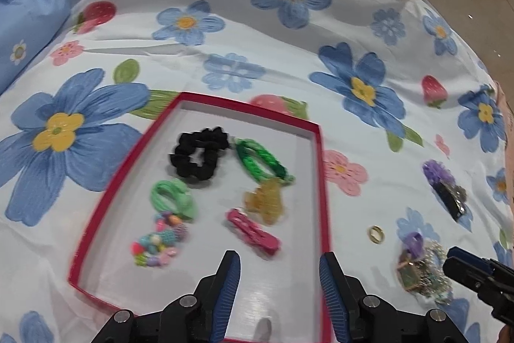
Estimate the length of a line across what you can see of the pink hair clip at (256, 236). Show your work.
Physical span: about 5.9 cm
Edge pixels: (226, 214), (276, 251)
Apparent span = sqrt((276 - 226)^2 + (251 - 214)^2) = 62 px
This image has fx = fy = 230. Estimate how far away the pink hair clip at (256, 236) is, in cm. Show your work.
Distance = focal length * physical span / apparent span = 230 * 5.9 / 62 = 21.9 cm
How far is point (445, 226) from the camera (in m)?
0.340
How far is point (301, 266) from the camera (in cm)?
21.5
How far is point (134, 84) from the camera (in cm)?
27.4
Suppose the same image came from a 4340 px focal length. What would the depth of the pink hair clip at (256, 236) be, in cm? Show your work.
Distance = focal length * physical span / apparent span = 4340 * 5.9 / 62 = 413.0 cm
